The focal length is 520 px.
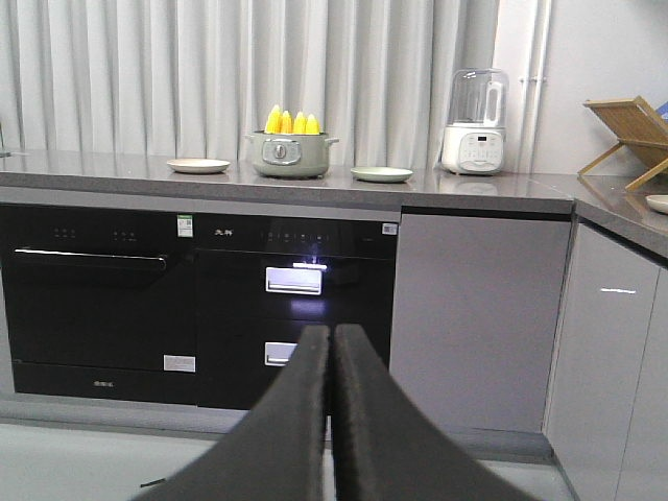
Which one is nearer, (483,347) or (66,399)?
(483,347)

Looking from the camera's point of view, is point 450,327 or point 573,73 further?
point 573,73

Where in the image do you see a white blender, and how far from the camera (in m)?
(475, 122), 1.836 m

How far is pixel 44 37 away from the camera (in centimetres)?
206.3

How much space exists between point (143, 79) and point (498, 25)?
4.535 feet

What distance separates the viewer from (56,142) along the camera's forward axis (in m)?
2.17

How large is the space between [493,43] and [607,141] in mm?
567

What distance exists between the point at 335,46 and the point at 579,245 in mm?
1139

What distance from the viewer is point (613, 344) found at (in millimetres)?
1175

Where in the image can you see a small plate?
(198,165)

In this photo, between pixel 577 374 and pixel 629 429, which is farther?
pixel 577 374

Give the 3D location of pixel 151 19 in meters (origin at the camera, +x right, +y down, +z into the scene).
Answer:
(-0.694, -0.832, 2.006)

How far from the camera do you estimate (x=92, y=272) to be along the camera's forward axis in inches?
61.79

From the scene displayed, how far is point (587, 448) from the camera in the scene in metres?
1.29

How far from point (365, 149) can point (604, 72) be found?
90.5cm

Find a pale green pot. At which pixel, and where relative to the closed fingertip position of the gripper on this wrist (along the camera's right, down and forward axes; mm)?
(289, 154), offset (-128, -268, 1409)

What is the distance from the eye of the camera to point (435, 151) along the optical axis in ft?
6.64

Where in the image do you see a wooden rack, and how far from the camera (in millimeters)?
(626, 132), 1793 millimeters

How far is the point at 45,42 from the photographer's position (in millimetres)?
2072

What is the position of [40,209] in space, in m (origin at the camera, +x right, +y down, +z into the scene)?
(-0.859, -0.079, 1.539)

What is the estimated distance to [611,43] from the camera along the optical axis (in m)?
1.87
